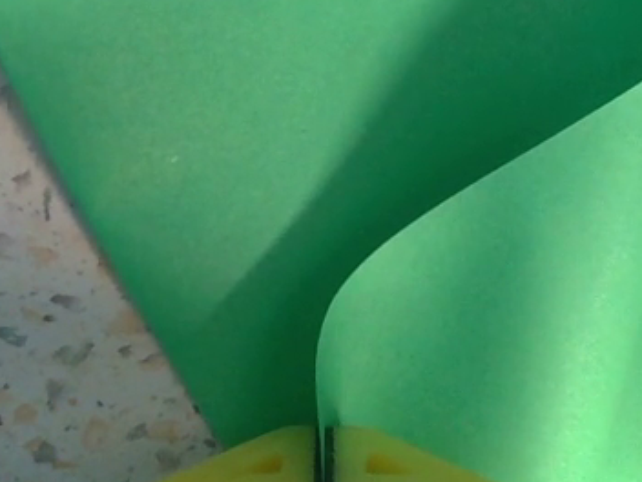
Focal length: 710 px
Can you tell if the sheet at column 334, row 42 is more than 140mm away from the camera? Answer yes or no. No.
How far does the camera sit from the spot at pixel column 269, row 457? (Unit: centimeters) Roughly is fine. About 8cm.
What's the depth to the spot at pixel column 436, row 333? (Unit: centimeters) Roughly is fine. About 10cm.
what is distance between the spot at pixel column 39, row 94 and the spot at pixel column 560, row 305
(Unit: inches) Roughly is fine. About 3in.
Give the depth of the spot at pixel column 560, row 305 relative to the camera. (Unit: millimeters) About 104mm.
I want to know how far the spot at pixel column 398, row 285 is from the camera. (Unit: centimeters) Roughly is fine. About 9cm.
